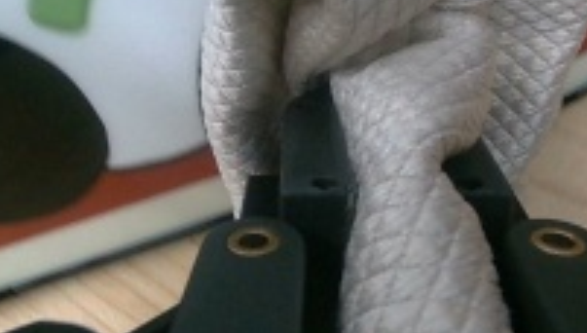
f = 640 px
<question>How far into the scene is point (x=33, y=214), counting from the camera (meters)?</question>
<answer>0.119</answer>
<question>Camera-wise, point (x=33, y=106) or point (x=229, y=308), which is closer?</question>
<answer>point (x=229, y=308)</answer>
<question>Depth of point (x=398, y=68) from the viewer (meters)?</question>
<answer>0.090</answer>
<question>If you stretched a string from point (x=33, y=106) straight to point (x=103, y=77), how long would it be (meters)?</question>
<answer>0.012</answer>
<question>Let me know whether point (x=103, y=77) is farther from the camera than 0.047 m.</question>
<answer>Yes</answer>
